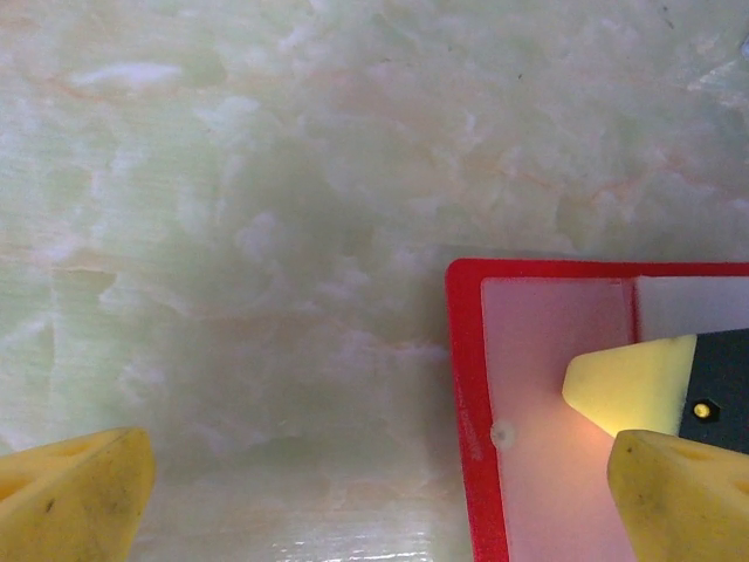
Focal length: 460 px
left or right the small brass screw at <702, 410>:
Right
